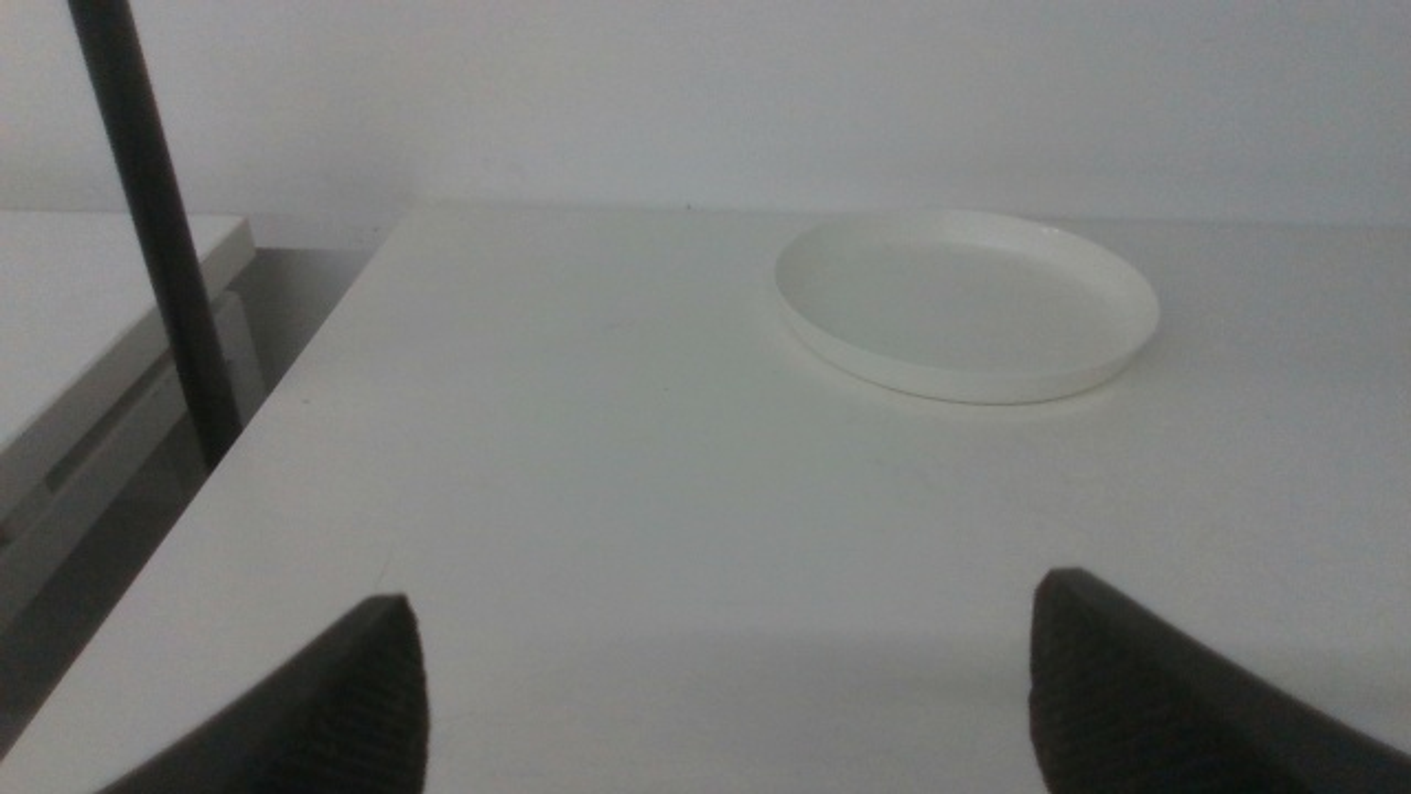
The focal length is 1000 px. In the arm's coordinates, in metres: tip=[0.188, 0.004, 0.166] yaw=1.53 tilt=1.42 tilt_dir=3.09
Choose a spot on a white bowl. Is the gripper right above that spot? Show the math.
White bowl: pixel (966, 298)
Spot straight below the gripper: below the picture
Offset right in the picture ≈ 0.135 m
Offset up in the picture ≈ 0.385 m
Picture right, in the arm's axes = (cos(yaw), sin(yaw)) = (cos(1.53), sin(1.53)) = (0.041, 0.999)
Picture up, in the arm's axes = (-sin(yaw), cos(yaw)) = (-0.999, 0.041)
Move = offset right × picture right + offset up × picture up = 0.135 × (0.041, 0.999) + 0.385 × (-0.999, 0.041) = (-0.379, 0.151) m
New position = tip + move = (0.188, 0.004) + (-0.379, 0.151) = (-0.191, 0.155) m
Distance to move = √((-0.379)² + 0.151²) = 0.408 m
Lined up (within 0.02 m)? 0.408 ≥ 0.02, so no
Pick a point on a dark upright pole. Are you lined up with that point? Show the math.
Dark upright pole: pixel (153, 221)
Spot straight below the gripper: below the picture
Offset right in the picture ≈ -0.214 m
Offset up in the picture ≈ 0.283 m
Picture right, in the arm's axes = (cos(yaw), sin(yaw)) = (cos(1.53), sin(1.53)) = (0.041, 0.999)
Picture up, in the arm's axes = (-sin(yaw), cos(yaw)) = (-0.999, 0.041)
Move = offset right × picture right + offset up × picture up = -0.214 × (0.041, 0.999) + 0.283 × (-0.999, 0.041) = (-0.291, -0.202) m
New position = tip + move = (0.188, 0.004) + (-0.291, -0.202) = (-0.103, -0.198) m
Distance to move = √((-0.291)² + (-0.202)²) = 0.354 m
Lined up (within 0.02 m)? 0.354 ≥ 0.02, so no
